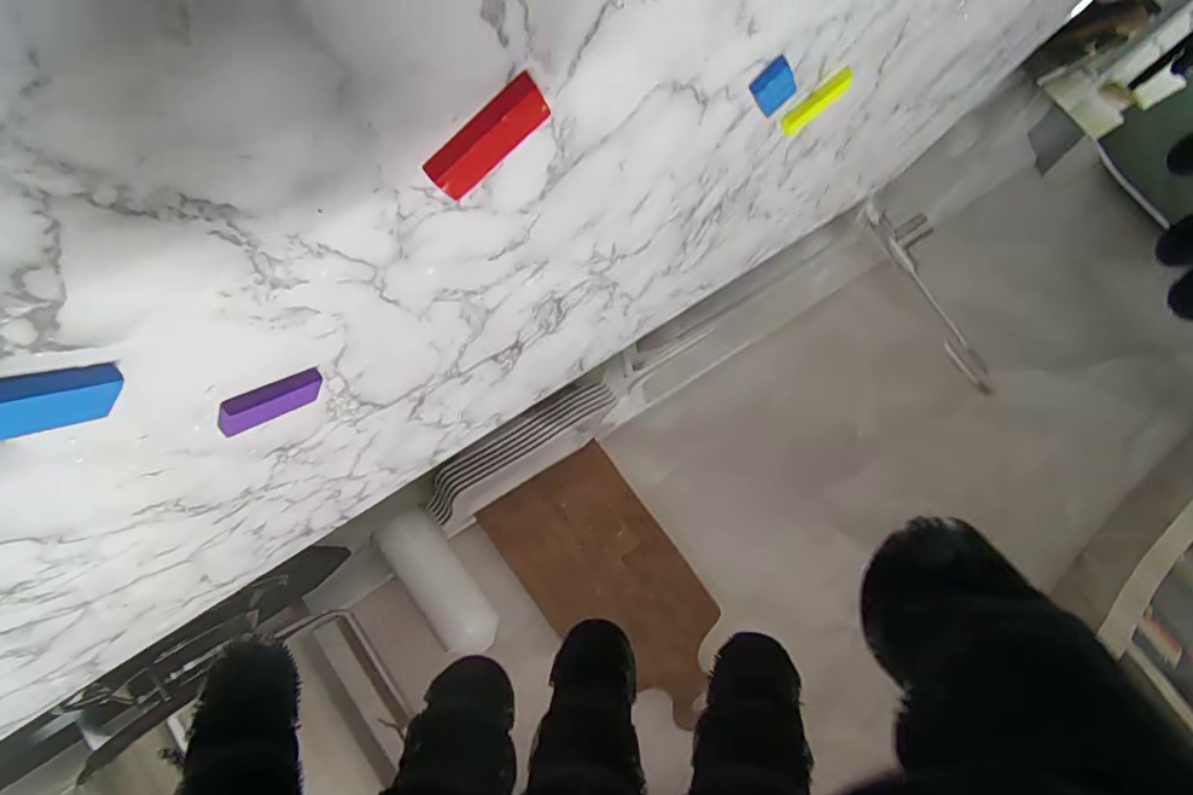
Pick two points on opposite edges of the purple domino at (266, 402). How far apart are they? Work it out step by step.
Actual size ≈ 4.5 cm
Opposite edges: (218, 423), (322, 378)
Apparent size = √((322 - 218)² + (423 - 378)²) = 113 px
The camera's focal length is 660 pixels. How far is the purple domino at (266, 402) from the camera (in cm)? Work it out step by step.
Distance from the camera = focal length · actual size / apparent size = 660 · 4.5 / 113 = 26.3 cm
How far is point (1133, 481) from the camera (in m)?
0.901
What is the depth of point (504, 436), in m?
0.725
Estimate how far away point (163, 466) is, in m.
0.280
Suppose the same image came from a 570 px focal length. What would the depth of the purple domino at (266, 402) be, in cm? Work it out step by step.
Distance from the camera = focal length · actual size / apparent size = 570 · 4.5 / 113 = 22.7 cm
